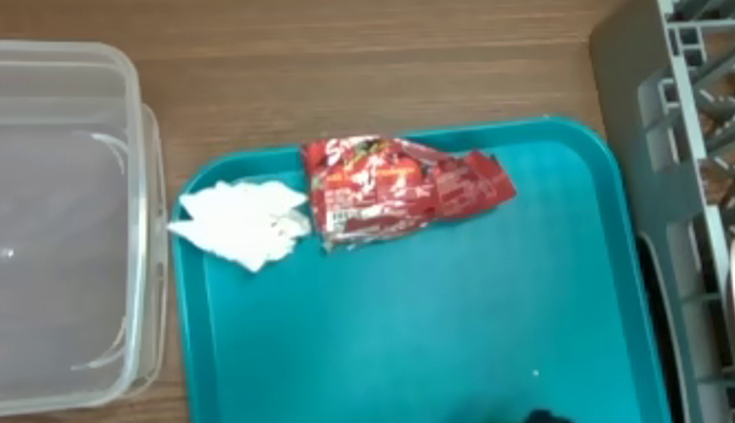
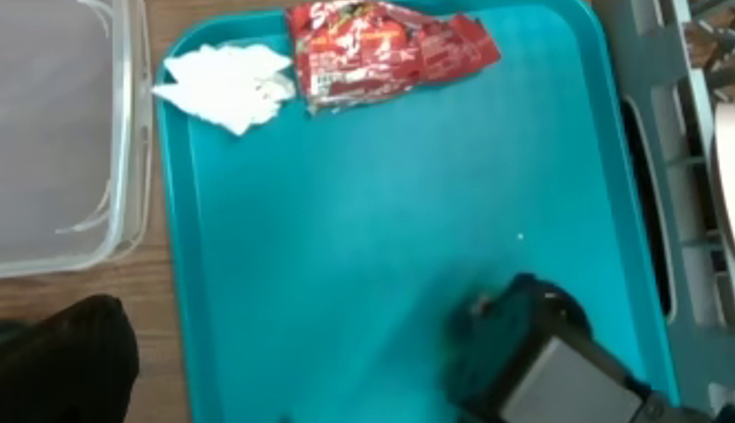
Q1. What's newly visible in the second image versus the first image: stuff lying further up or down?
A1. down

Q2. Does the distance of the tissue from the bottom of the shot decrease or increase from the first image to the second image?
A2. increase

